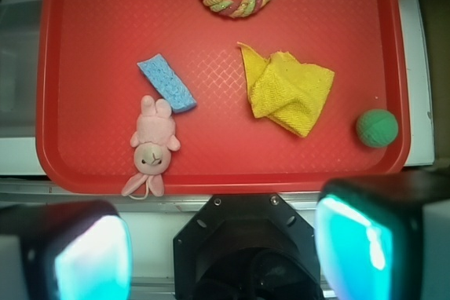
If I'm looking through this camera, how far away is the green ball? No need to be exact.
about 27 cm

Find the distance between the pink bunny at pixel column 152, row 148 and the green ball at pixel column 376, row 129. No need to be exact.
about 23 cm

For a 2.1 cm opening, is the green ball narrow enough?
no

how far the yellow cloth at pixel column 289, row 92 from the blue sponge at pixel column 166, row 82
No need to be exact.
about 12 cm

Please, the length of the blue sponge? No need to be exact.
about 7 cm

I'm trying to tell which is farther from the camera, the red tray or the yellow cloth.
the red tray

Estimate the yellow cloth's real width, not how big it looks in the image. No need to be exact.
about 9 cm

